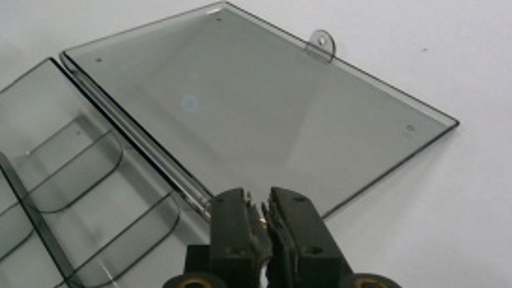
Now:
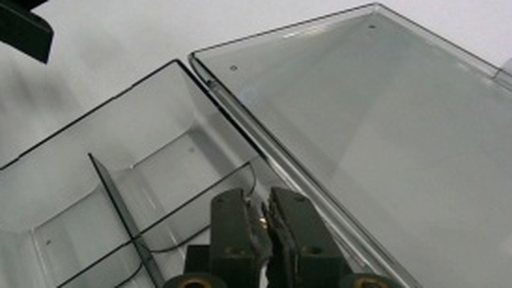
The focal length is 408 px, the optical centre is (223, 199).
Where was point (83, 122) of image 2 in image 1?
out of view
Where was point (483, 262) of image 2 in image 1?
[287, 184]
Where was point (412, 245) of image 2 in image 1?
[239, 180]
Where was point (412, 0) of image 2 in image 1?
out of view
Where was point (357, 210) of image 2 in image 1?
[202, 160]
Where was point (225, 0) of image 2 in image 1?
[108, 9]
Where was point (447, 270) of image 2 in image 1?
[262, 193]
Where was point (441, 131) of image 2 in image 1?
[266, 95]
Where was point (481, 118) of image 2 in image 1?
[294, 82]
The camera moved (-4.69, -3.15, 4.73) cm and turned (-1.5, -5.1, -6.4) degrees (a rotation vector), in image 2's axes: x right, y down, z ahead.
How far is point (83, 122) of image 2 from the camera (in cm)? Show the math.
Match in image 1: out of view, so can't triangulate
Estimated depth ≈ 18.6 cm
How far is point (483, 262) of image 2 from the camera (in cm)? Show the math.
Match in image 1: (287, 184)
Lens distortion: small
With the camera's turn undone = (287, 184) rotated by (1.5, 5.1, 6.4) degrees = (327, 182)
Disparity in x = 327 - 483 = -156 px
Pixels from centre = 327 - 223 = 104 px
Depth = (focal length × move right - pixels from centre × move ahead) / disparity = (408 × (-4.69) - 104 × 4.73) / (-156) = (-1913.52 - 491.92) / (-156) = -2405.44 / (-156) = 15.4 cm
